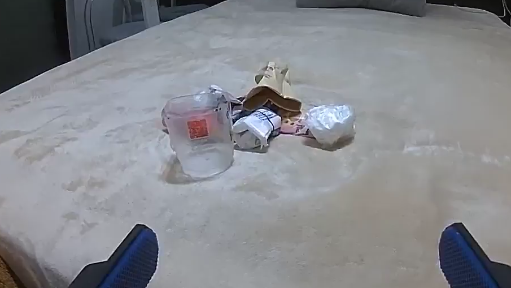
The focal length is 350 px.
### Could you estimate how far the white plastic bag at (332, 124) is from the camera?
41.0 centimeters or so.

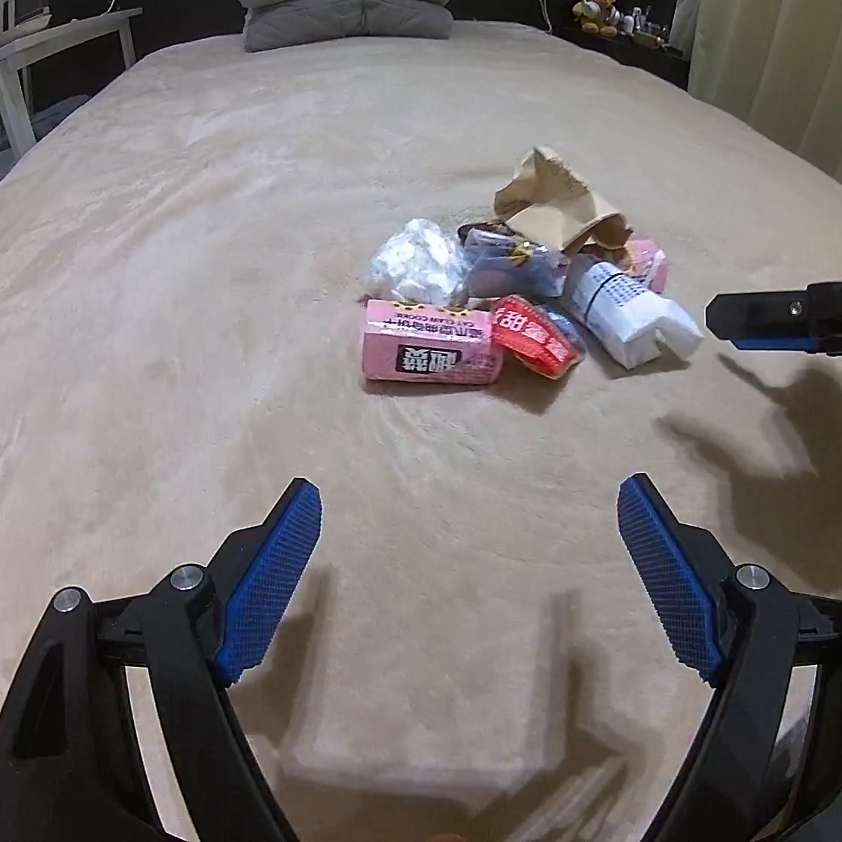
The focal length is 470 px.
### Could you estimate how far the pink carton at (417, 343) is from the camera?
20.4 centimeters or so.

